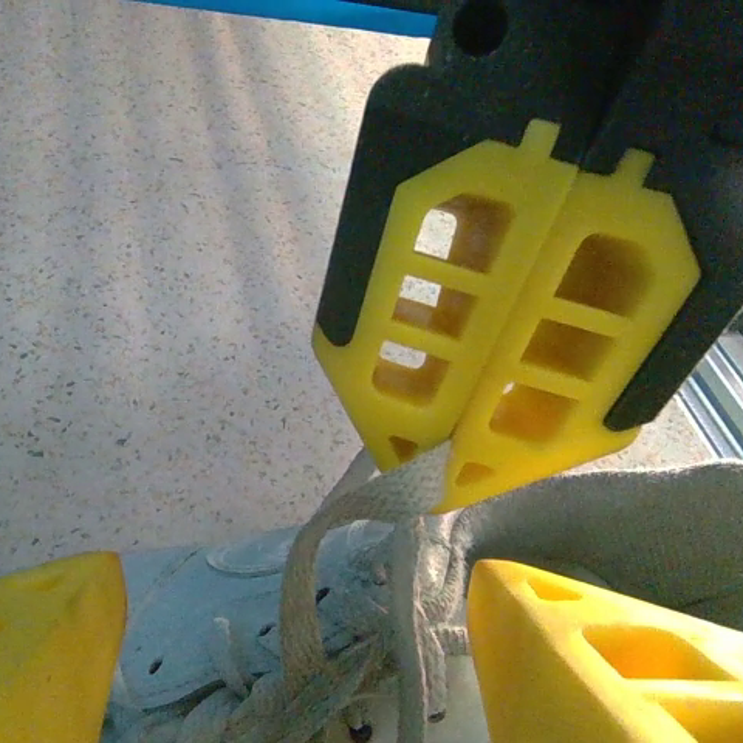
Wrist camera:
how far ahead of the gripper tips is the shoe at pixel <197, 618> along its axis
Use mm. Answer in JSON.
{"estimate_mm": 28}
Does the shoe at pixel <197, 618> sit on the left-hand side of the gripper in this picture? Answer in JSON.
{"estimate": true}
